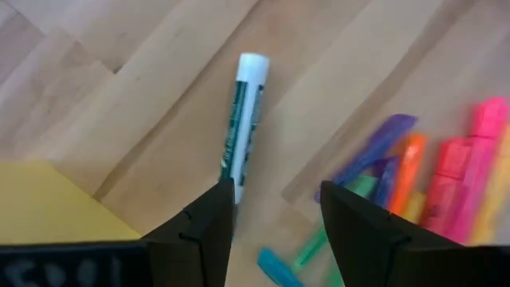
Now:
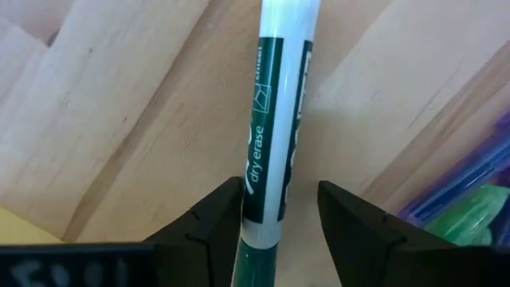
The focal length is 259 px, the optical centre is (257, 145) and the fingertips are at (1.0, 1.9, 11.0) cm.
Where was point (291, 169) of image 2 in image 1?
[248, 154]
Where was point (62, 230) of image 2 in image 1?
[94, 190]
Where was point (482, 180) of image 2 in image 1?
[359, 172]
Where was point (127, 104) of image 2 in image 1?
[153, 112]
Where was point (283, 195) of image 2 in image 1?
[243, 169]
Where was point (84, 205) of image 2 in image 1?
[113, 175]
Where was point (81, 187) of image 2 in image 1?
[113, 162]
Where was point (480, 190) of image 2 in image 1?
[358, 177]
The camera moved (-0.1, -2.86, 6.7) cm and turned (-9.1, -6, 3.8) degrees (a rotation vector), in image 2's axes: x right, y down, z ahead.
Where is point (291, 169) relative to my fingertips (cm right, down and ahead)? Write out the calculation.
In image 1: (248, 154)
Lens distortion: small
Corrected for the turn = (248, 154) rotated by (9.1, 6, -3.8) degrees = (274, 112)
Shift in y = 112 − 169 = -57 px
Pixels from centre = 112 − 145 = -33 px
Depth = (focal length × move down − pixels from centre × move ahead) / shift = (259 × (-2.86) − (-33) × 6.7) / (-57) = (-740.74 − (-221.1)) / (-57) = -519.64 / (-57) = 9.1 cm
Right of the camera = (x − centre x) × depth / focal length = (291 − 257) × 9.1 / 259 = 1.2 cm
Down from the camera = (y − centre y) × depth / focal length = (169 − 145) × 9.1 / 259 = 0.8 cm
From the fingertips = (right, down, depth) − fingertips = (1.2, 0.8, 9.1) − (1.0, 1.9, 11.0) = (0.2, -1.1, -1.9) cm
Between the fingers? maybe
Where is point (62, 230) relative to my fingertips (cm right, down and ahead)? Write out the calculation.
In image 1: (94, 190)
Lens distortion: small
Corrected for the turn = (94, 190) rotated by (9.1, 6, -3.8) degrees = (134, 156)
Shift in y = 156 − 230 = -74 px
Pixels from centre = 156 − 145 = 11 px
Depth = (focal length × move down − pixels from centre × move ahead) / shift = (259 × (-2.86) − 11 × 6.7) / (-74) = (-740.74 − 73.7) / (-74) = -814.44 / (-74) = 11.0 cm
Right of the camera = (x − centre x) × depth / focal length = (62 − 257) × 11.0 / 259 = -8.3 cm
Down from the camera = (y − centre y) × depth / focal length = (230 − 145) × 11.0 / 259 = 3.6 cm
From the fingertips = (right, down, depth) − fingertips = (-8.3, 3.6, 11.0) − (1.0, 1.9, 11.0) = (-9.3, 1.7, 0.0) cm
Between the fingers? no
